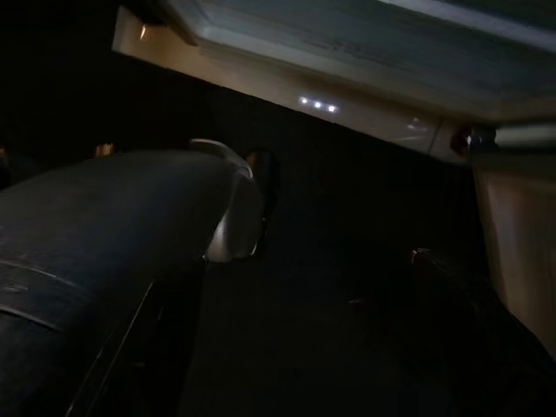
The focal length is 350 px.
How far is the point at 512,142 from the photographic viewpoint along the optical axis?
0.42m

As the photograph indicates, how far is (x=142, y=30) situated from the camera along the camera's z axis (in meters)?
0.55

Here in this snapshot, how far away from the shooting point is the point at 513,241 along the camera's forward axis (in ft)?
1.49

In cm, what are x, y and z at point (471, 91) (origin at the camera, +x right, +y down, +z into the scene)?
(22.1, -12.9, 40.2)

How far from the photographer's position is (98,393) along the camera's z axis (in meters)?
0.06

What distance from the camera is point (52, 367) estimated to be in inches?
3.45

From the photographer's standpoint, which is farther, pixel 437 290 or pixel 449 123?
pixel 449 123

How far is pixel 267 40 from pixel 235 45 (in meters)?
0.04

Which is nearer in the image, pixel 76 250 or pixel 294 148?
pixel 76 250

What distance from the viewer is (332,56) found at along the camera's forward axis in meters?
0.43

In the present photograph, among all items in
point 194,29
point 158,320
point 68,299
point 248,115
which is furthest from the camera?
point 248,115

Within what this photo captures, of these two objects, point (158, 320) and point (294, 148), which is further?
point (294, 148)

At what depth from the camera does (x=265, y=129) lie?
1.869ft

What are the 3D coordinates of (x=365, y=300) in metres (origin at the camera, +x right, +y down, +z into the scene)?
(0.150, 0.165, 0.606)

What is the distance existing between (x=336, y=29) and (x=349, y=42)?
0.03 m

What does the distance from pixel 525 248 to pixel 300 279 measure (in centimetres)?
33.2

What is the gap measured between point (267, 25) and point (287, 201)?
0.28 meters

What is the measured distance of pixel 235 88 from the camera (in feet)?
1.81

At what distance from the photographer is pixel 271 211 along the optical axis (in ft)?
1.97

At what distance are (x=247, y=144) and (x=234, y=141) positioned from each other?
0.02 m

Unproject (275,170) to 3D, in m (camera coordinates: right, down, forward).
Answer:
(-0.004, -0.056, 0.585)

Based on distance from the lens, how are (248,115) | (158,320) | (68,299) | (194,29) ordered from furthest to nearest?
1. (248,115)
2. (194,29)
3. (68,299)
4. (158,320)
